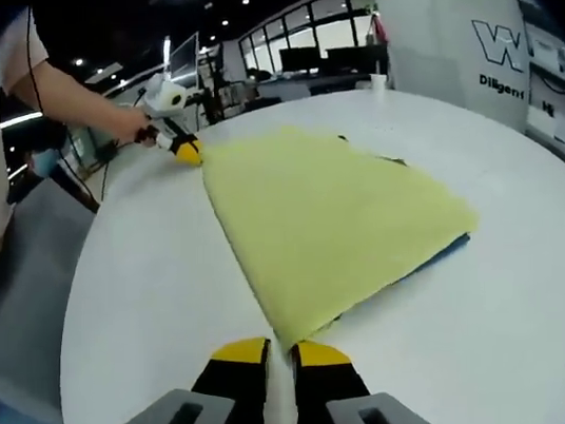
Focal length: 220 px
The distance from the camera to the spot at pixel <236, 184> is 276 mm.
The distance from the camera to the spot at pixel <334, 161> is 270 mm.
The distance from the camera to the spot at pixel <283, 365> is 106 mm.
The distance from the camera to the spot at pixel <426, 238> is 147 mm.
